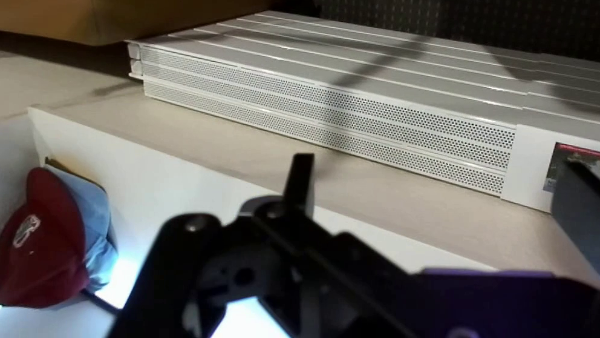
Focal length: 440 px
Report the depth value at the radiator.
about 0.803 m
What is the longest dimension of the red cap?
about 0.227 m
